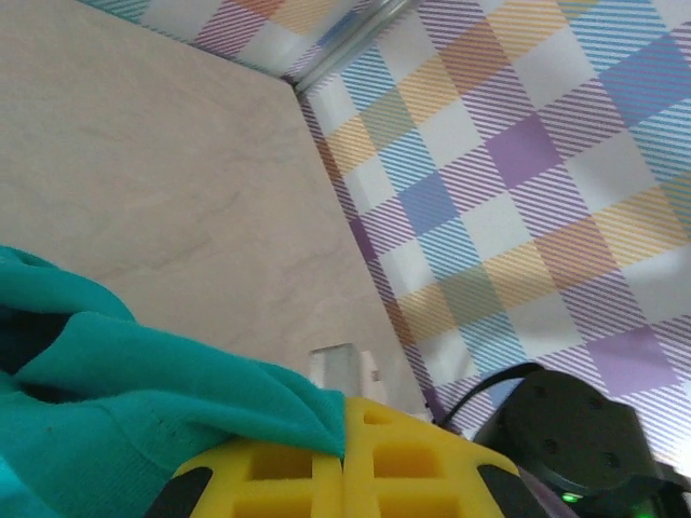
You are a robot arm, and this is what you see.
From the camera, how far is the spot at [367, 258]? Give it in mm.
824
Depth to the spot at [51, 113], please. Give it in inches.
15.9
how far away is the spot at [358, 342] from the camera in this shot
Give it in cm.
63.2
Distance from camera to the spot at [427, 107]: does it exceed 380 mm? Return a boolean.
True
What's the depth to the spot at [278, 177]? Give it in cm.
64.7
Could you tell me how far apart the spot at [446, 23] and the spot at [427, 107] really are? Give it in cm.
13.6
